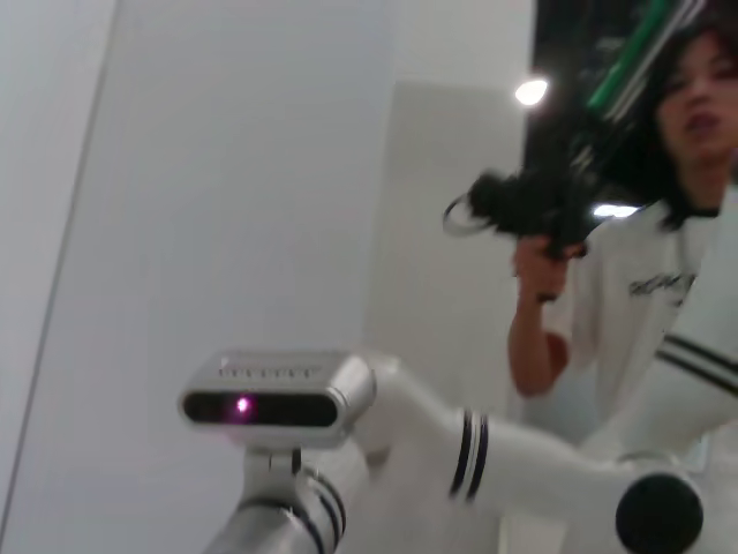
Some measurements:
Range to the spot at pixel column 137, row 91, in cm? 95.5 centimeters from the camera.
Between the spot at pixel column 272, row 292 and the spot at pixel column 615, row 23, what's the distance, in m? Best guess: 3.956 meters.
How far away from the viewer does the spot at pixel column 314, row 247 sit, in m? That's 0.927 meters.
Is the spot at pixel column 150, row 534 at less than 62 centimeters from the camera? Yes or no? No
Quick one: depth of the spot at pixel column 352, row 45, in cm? It's roughly 100.8 centimeters from the lens.
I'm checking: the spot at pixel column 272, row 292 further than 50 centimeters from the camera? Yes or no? Yes
